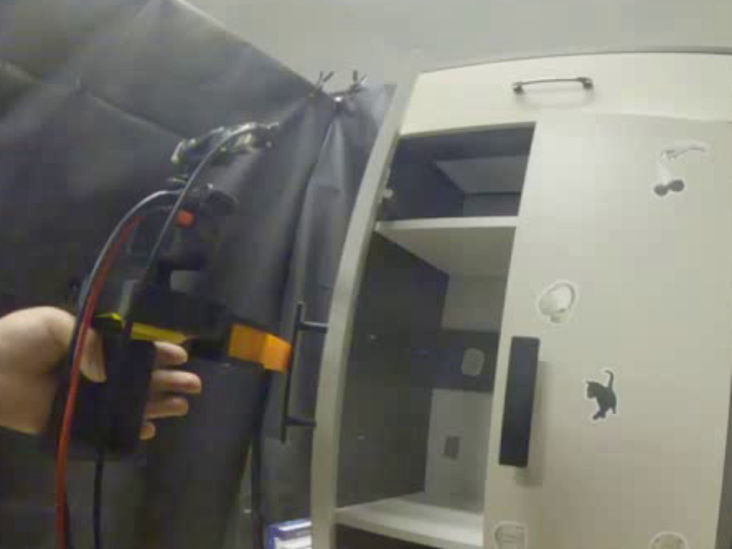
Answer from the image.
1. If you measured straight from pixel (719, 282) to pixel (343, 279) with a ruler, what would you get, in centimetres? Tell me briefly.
Around 46.0 centimeters.
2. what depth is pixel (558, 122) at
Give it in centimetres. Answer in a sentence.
That's 63.9 centimeters.
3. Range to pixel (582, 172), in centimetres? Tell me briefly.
58.8 centimeters from the camera.
